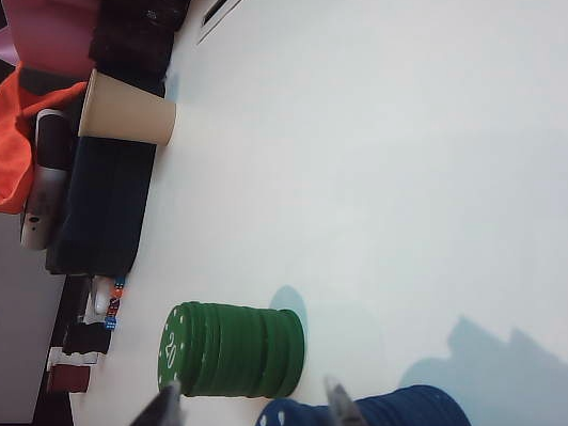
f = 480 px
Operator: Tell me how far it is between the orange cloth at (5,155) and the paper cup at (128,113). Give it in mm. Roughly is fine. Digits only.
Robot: 199
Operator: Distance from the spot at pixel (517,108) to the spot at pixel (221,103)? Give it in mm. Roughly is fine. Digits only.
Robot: 300
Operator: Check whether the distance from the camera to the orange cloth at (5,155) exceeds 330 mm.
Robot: Yes
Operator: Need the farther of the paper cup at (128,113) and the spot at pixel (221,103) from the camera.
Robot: paper cup at (128,113)
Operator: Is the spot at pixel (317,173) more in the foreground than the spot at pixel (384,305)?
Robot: No
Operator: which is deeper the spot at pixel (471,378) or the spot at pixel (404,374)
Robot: spot at pixel (404,374)
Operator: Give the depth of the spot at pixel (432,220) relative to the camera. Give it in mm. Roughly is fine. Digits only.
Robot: 161
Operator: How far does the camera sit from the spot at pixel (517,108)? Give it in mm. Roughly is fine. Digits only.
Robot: 138
